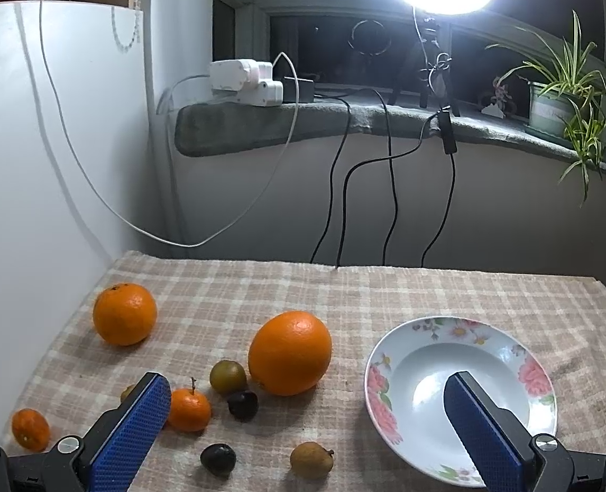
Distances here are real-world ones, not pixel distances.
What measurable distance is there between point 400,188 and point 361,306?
246 mm

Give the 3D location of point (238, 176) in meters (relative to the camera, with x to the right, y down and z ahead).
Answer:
(-0.109, -0.118, 0.537)

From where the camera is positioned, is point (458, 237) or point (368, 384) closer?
point (368, 384)

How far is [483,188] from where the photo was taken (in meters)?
0.50

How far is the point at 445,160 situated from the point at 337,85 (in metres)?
0.84

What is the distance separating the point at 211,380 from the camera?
25.3cm

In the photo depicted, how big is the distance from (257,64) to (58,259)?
0.38 m

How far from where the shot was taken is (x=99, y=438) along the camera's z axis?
0.199 feet

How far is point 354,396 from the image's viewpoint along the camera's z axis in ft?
0.85

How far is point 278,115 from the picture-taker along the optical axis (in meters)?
0.48

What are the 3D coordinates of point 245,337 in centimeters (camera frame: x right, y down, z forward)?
(-5.9, 9.2, 31.7)

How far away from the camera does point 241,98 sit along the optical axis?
0.49 metres

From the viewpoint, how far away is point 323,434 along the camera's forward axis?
225mm

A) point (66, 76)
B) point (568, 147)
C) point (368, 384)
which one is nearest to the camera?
point (368, 384)

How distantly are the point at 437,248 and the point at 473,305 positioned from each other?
0.698 feet

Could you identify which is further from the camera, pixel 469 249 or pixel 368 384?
pixel 469 249

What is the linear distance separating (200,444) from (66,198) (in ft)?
1.06

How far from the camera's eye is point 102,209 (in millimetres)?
404

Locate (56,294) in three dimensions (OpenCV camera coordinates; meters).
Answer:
(-0.298, 0.049, 0.308)

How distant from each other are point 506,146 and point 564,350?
340 millimetres

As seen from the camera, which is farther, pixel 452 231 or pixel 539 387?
pixel 452 231

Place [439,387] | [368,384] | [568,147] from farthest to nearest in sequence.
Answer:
[568,147] → [439,387] → [368,384]

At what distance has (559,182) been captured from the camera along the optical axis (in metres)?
0.47
